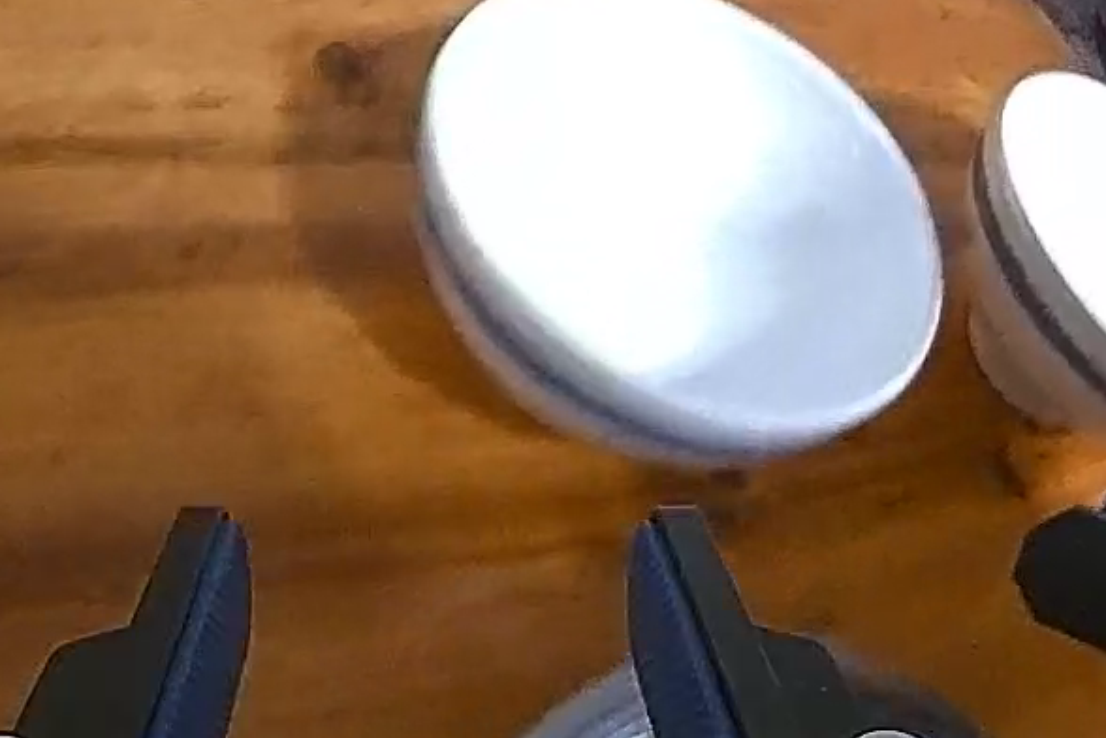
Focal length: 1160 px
Before I do anything, I need to know how wide the large white bowl near [672, 211] is.
Answer: around 10.9 cm
Give me the range from the camera to the large white bowl near [672, 211].
Answer: around 24.8 cm
